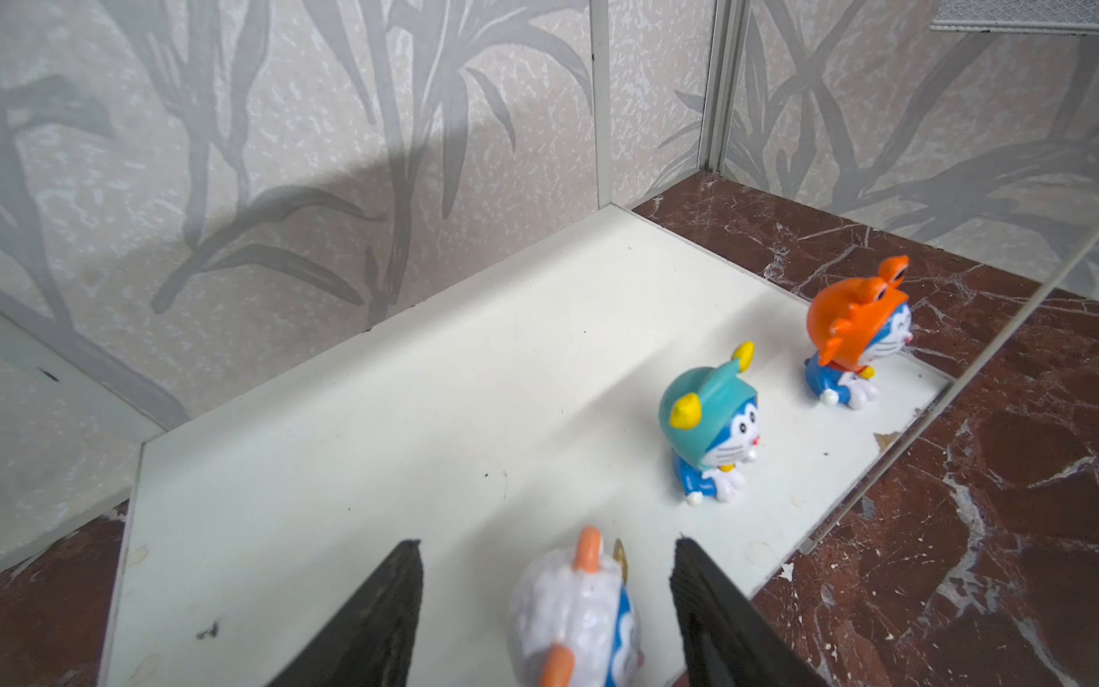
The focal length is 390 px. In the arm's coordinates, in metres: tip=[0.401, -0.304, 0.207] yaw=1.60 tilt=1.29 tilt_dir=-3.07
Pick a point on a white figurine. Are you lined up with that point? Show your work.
White figurine: at (571, 613)
Spot straight below the gripper: (544, 564)
Gap right in the image: about 0.007 m
Gap up in the image: about -0.013 m
Image right, in the arm's axes = (cos(yaw), sin(yaw)) = (cos(1.60), sin(1.60)) = (-0.029, 1.000)
Image up, in the arm's axes = (-sin(yaw), cos(yaw)) = (-1.000, -0.029)
Move = gap right * image right + gap up * image up = 0.007 * (-0.029, 1.000) + (-0.013) * (-1.000, -0.029) = (0.013, 0.007) m
Goal = tip + move = (0.401, -0.304) + (0.013, 0.007) = (0.414, -0.297) m
Length of the move = sqrt(0.013^2 + 0.007^2) = 0.015 m
Lined up (within 0.02 m)? 0.015 < 0.02, so yes
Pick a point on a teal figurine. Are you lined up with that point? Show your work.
Teal figurine: at (710, 428)
Spot straight below the gripper: (544, 564)
Gap right in the image: about 0.047 m
Gap up in the image: about 0.027 m
Image right, in the arm's axes = (cos(yaw), sin(yaw)) = (cos(1.60), sin(1.60)) = (-0.029, 1.000)
Image up, in the arm's axes = (-sin(yaw), cos(yaw)) = (-1.000, -0.029)
Move = gap right * image right + gap up * image up = 0.047 * (-0.029, 1.000) + 0.027 * (-1.000, -0.029) = (-0.028, 0.046) m
Goal = tip + move = (0.401, -0.304) + (-0.028, 0.046) = (0.373, -0.258) m
Length of the move = sqrt((-0.028)^2 + 0.046^2) = 0.054 m
Lined up (within 0.02 m)? 0.054 >= 0.02, so no
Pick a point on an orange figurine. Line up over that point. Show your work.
Orange figurine: at (856, 332)
Spot straight below the gripper: (544, 564)
Gap right in the image: about 0.102 m
Gap up in the image: about 0.055 m
Image right, in the arm's axes = (cos(yaw), sin(yaw)) = (cos(1.60), sin(1.60)) = (-0.029, 1.000)
Image up, in the arm's axes = (-sin(yaw), cos(yaw)) = (-1.000, -0.029)
Move = gap right * image right + gap up * image up = 0.102 * (-0.029, 1.000) + 0.055 * (-1.000, -0.029) = (-0.058, 0.100) m
Goal = tip + move = (0.401, -0.304) + (-0.058, 0.100) = (0.343, -0.204) m
Length of the move = sqrt((-0.058)^2 + 0.100^2) = 0.116 m
Lined up before the move (within 0.02 m)? 0.116 >= 0.02, so no
